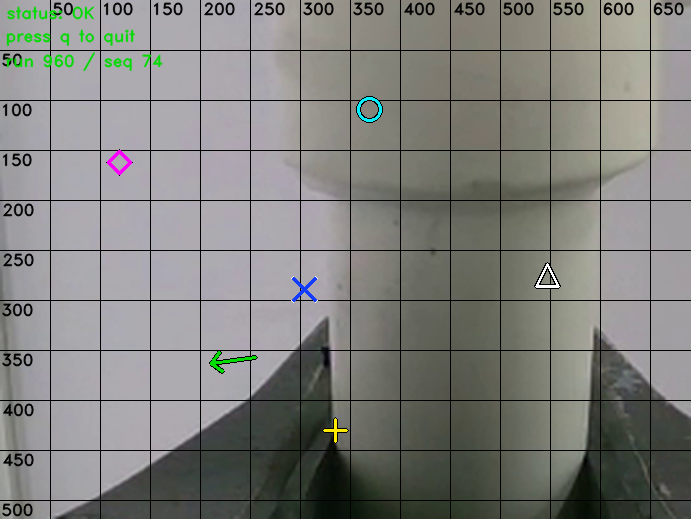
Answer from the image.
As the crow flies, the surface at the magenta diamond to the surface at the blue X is 15 cm.
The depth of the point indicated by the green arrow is 77 cm.
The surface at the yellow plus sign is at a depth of 10 cm.
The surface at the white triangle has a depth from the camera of 9 cm.
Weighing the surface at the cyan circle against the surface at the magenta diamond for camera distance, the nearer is the surface at the cyan circle.
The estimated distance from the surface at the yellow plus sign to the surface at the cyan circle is 3 cm.
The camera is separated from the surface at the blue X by 73 cm.
